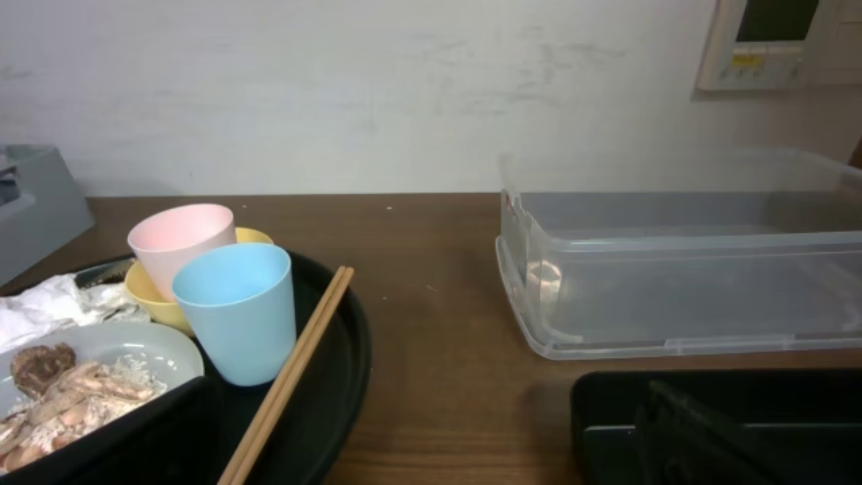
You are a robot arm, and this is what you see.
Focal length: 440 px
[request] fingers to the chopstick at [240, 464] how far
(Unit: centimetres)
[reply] 21.4
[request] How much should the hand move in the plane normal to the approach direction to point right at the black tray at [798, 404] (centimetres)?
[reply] right 23.1, down 13.4
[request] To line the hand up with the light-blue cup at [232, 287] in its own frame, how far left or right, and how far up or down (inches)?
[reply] left 5.8, down 3.8
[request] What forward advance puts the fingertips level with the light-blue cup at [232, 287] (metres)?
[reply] 0.209
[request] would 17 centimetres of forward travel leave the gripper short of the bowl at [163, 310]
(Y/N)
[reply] Y
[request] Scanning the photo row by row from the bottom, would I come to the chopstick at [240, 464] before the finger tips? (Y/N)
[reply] Y
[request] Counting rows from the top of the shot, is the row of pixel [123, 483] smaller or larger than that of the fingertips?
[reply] larger
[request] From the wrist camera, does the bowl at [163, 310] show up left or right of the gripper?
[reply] left
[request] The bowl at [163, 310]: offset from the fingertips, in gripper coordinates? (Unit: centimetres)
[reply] left 20.7, down 11.9, forward 21.3
